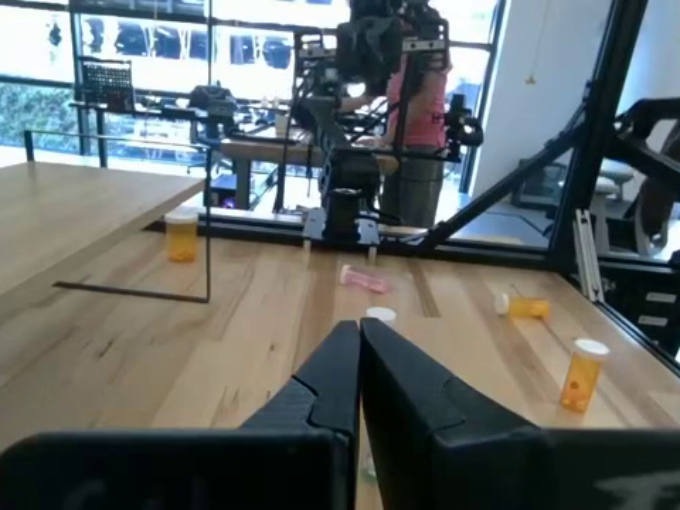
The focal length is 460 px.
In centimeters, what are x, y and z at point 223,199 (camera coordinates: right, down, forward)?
(-67.4, -32.0, 260.6)

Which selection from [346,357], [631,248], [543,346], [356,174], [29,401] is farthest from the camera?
[631,248]

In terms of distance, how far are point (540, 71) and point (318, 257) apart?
3.646 meters

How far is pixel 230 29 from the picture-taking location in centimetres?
353.0

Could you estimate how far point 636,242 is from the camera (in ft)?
7.153

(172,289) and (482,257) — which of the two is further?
(482,257)

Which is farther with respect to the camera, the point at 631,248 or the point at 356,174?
the point at 631,248

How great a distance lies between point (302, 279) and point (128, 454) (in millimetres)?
595

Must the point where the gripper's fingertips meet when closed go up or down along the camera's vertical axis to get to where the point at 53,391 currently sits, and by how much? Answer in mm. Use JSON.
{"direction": "down", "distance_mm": 91}

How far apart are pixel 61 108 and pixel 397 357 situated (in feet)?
14.955

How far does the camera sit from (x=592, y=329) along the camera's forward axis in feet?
1.915

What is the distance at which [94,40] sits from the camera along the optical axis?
3.574 m

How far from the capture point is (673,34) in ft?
11.012

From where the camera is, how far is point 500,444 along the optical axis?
0.042 m

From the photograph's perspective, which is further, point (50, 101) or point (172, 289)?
point (50, 101)

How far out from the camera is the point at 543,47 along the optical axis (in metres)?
3.609

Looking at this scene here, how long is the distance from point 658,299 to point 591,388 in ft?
1.534

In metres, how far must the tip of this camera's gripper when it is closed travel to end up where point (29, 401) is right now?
0.351

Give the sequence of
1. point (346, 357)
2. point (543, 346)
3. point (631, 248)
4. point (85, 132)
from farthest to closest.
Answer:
point (85, 132)
point (631, 248)
point (543, 346)
point (346, 357)

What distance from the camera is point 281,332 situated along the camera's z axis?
0.487 metres

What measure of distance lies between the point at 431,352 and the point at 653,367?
244mm

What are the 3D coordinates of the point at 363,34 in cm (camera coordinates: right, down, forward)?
(2.4, -23.7, 49.7)

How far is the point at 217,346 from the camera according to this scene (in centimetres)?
44.9

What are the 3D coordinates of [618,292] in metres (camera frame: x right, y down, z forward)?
(0.454, 0.062, 0.771)

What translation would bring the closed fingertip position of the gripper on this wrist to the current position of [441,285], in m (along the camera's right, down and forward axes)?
(0.140, 0.024, 0.557)

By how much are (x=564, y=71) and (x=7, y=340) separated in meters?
4.141

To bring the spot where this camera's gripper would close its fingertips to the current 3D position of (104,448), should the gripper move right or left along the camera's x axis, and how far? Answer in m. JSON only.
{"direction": "left", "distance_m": 0.022}
